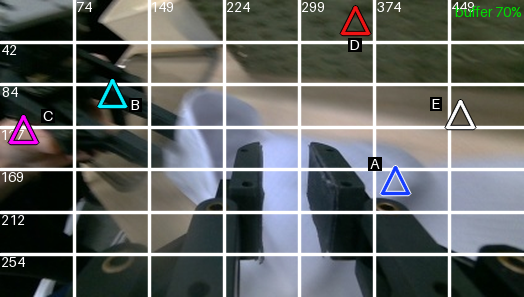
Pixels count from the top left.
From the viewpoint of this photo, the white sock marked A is 149 mm away.
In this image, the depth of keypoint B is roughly 225 mm.
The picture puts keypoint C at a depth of 199 mm.
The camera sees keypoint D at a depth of 151 mm.
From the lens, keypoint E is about 147 mm away.
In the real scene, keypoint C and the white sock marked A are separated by 259 mm, point to point.
